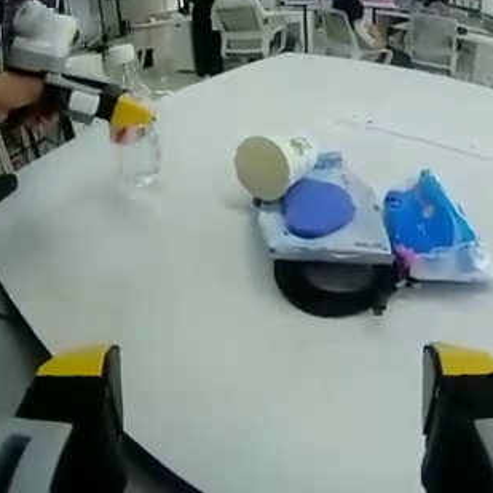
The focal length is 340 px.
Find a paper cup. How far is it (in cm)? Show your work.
Position in the image: (272, 163)
Endpoints: (276, 136), (276, 198)
Apparent size = 198 - 136 = 62 px
Physical size ≈ 6.6 cm
Depth = focal length · physical size / apparent size = 340 · 6.6 / 62 = 36.2 cm
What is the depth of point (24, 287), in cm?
28.5
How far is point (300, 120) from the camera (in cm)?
60.9
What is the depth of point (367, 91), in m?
0.77
